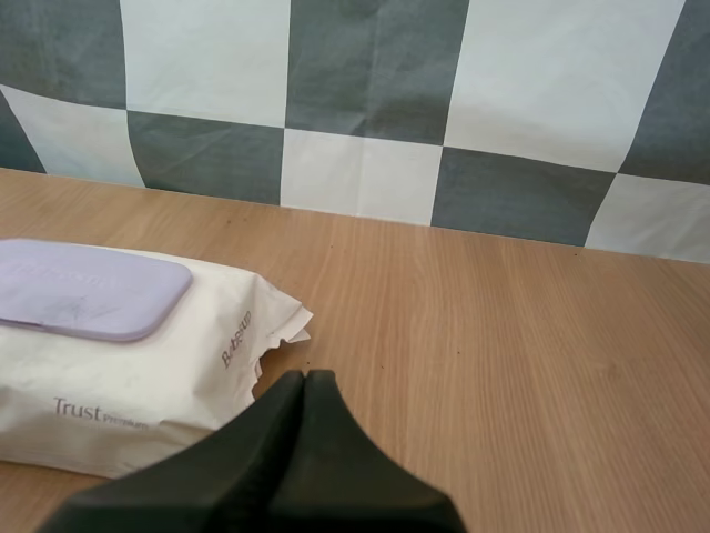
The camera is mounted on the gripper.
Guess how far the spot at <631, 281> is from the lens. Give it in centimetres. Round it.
39 cm.

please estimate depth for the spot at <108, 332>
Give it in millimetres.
183 mm.

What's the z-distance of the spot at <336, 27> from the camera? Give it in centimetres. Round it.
38 cm.

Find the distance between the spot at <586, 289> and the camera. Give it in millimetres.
375 mm.

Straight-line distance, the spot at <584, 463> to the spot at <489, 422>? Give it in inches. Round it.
2 in.

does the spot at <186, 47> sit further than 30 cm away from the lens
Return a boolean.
True

